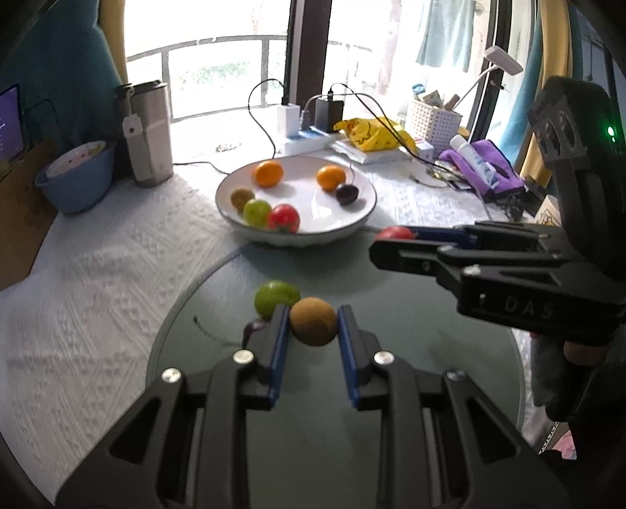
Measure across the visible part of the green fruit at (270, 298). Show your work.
True size: about 3.0 cm
Endpoints: (255, 308), (293, 286)
Apparent size = sqrt((293 - 255)^2 + (308 - 286)^2) = 44 px
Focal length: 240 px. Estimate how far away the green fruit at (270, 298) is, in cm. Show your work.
Distance = focal length * true size / apparent size = 240 * 3.0 / 44 = 16.4 cm
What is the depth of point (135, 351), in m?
0.138
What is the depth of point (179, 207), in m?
0.270
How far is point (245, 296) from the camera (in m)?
0.187
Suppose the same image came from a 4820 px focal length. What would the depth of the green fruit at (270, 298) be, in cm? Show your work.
Distance = focal length * true size / apparent size = 4820 * 3.0 / 44 = 328.6 cm
